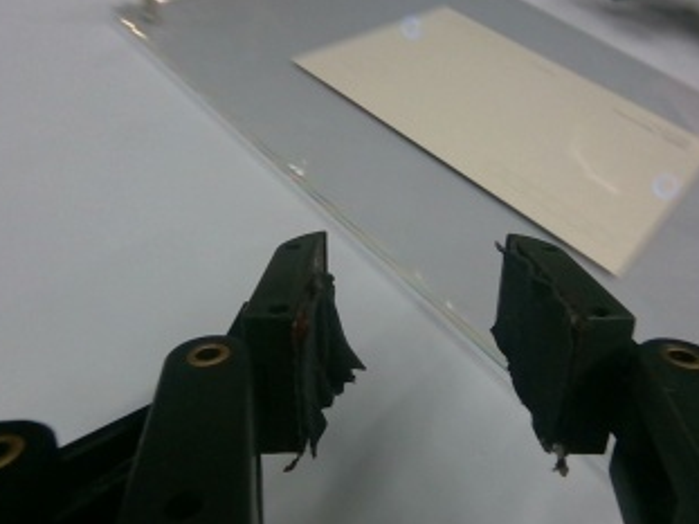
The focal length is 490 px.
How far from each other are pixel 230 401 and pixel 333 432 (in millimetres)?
81

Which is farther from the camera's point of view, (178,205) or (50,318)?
(178,205)

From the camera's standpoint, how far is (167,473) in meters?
0.05

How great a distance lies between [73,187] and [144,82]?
0.07 metres

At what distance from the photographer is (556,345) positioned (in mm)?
76

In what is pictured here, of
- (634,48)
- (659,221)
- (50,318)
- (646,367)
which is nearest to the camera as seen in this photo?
(646,367)

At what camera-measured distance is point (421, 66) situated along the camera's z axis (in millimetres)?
271

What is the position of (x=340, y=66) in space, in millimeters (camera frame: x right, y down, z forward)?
(-5, -105, 261)

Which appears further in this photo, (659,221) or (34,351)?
(659,221)

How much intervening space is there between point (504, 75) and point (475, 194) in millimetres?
110

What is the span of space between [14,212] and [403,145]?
0.505ft

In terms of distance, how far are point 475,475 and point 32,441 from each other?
4.29 inches

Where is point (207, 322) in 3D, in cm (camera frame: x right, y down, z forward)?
(-4.4, 1.9, 15.3)

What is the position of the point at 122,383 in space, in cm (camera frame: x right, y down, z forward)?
(-6.3, 3.4, 13.8)

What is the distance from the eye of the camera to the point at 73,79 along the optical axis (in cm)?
22.7

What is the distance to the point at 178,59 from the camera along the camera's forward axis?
0.815ft

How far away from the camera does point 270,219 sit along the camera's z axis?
185 mm

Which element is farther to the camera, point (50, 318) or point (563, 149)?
point (563, 149)

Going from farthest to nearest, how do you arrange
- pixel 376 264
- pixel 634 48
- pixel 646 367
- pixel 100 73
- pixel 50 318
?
pixel 634 48 > pixel 100 73 > pixel 376 264 > pixel 50 318 > pixel 646 367

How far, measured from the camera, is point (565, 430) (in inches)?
2.93

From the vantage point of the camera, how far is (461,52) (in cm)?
28.7

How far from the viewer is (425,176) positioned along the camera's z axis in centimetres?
21.1
